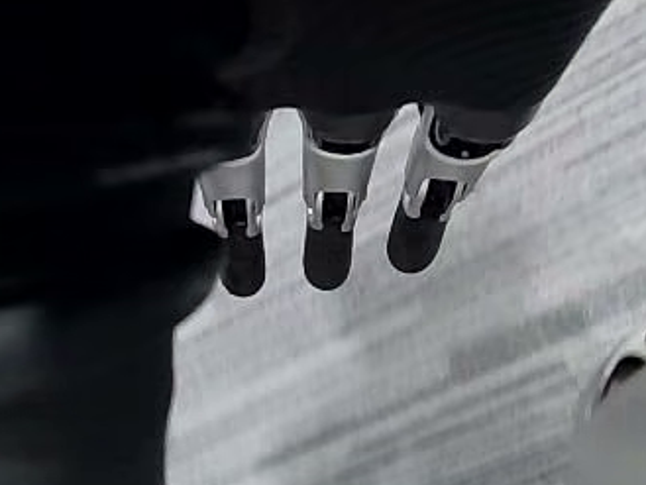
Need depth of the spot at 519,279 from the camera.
Roughly 54.9 centimetres from the viewpoint.
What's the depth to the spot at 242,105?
Around 6.3 centimetres.
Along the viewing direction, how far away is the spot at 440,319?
Roughly 56.4 centimetres from the viewpoint.
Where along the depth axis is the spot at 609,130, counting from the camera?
It's about 55.2 centimetres away.
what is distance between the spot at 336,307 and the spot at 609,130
Around 28.9 centimetres, point to point.
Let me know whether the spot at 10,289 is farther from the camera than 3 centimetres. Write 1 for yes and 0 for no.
1
